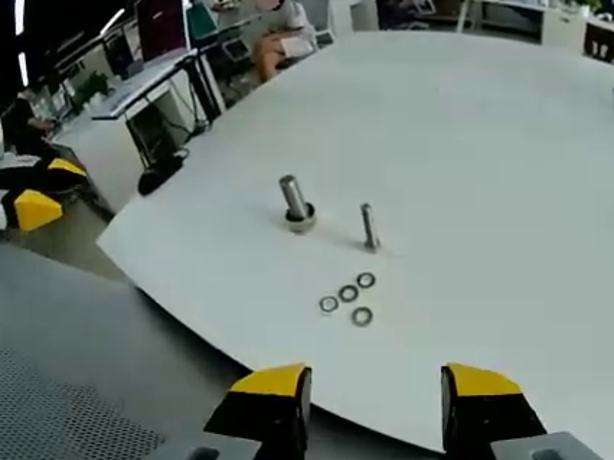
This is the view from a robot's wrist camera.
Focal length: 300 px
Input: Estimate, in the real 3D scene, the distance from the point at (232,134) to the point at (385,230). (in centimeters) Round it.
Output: 43
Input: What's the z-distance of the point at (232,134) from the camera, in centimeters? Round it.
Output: 61
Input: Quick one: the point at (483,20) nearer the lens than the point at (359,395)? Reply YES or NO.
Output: NO
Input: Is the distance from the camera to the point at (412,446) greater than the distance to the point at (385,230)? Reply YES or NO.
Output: NO
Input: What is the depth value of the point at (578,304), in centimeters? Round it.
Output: 20
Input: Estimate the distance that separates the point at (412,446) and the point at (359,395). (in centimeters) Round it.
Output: 6
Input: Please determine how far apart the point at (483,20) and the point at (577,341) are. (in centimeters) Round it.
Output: 536
